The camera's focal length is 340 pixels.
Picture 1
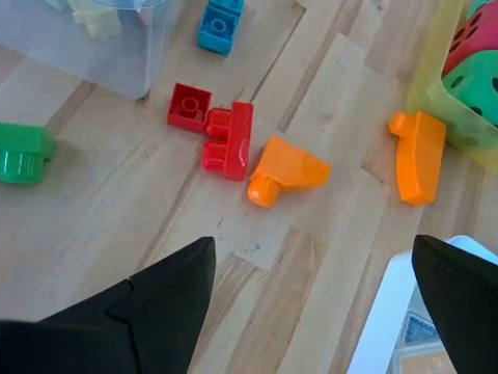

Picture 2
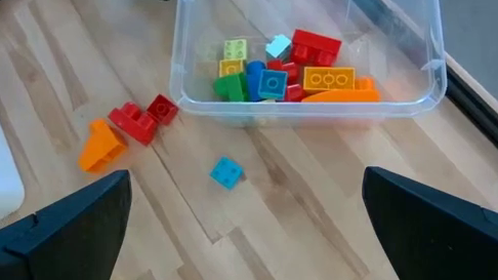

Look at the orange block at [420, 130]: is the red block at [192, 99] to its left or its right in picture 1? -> left
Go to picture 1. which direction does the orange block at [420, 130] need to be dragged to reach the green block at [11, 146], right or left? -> left
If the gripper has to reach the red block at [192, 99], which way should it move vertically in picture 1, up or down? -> up
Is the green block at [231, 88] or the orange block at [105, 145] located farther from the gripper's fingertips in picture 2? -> orange block
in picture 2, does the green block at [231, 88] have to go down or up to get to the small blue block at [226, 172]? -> down
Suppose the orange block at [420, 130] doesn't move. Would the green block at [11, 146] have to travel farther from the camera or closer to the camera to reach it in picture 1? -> farther
